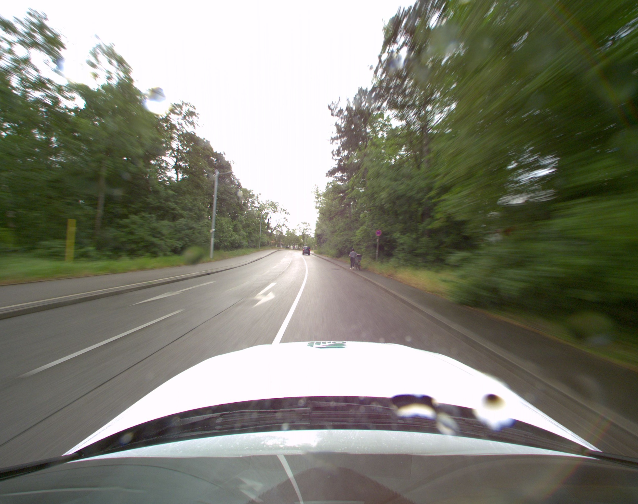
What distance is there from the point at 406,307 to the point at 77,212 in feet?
58.6

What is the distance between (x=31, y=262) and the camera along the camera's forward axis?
31.5 feet

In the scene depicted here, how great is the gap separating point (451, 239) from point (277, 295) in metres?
10.7

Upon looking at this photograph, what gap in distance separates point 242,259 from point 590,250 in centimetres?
2649

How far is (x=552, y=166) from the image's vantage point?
3.64m

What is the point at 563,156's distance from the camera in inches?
142

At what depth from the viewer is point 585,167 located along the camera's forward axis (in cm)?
305

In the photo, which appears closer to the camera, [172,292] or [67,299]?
[67,299]

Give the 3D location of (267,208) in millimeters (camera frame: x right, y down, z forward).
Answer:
(-18440, -13764, 78930)

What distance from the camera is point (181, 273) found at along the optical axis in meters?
12.7

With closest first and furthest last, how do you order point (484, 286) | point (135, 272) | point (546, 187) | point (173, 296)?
point (546, 187) < point (484, 286) < point (173, 296) < point (135, 272)

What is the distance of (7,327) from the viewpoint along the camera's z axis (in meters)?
4.60

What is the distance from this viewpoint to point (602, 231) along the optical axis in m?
2.35

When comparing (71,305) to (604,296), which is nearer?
(604,296)

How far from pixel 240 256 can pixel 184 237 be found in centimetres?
1119

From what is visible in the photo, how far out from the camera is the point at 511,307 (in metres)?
5.15

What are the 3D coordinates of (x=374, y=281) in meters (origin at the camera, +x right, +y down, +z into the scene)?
(2.37, 1.39, 11.06)

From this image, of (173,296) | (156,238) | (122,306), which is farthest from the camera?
(156,238)

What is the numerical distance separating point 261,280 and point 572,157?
1150 cm

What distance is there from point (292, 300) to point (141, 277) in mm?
7944

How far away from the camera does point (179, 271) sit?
13.9 metres

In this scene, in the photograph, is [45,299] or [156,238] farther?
[156,238]

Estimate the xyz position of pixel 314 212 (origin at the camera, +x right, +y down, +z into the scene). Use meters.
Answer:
(-1.93, -7.73, 49.34)
